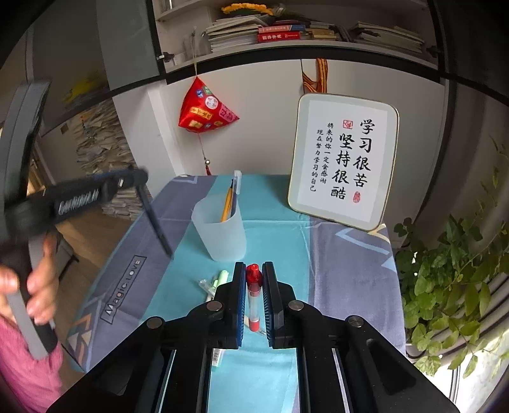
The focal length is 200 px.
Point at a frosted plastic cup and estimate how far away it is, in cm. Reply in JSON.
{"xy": [223, 240], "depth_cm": 28.8}
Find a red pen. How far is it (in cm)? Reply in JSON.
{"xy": [253, 275], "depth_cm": 11.6}
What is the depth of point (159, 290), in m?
0.30
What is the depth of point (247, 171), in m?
0.77
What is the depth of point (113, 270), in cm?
33.6
